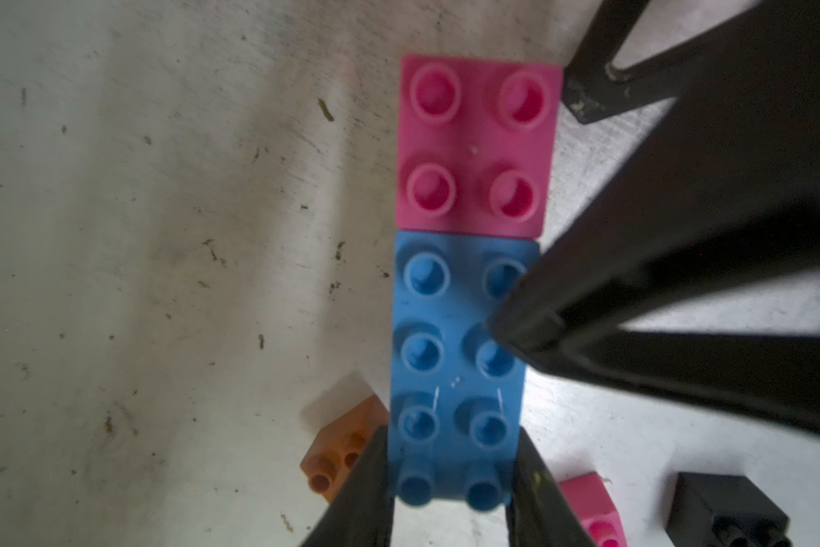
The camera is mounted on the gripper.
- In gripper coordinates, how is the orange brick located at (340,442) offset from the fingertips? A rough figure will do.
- left by 4 cm, down by 2 cm and forward by 2 cm
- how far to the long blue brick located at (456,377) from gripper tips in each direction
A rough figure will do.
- right by 0 cm, up by 3 cm and back by 1 cm
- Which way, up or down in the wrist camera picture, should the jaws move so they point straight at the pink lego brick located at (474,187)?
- up
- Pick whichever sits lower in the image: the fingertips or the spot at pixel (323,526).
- the spot at pixel (323,526)
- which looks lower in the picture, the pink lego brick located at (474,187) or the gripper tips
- the gripper tips
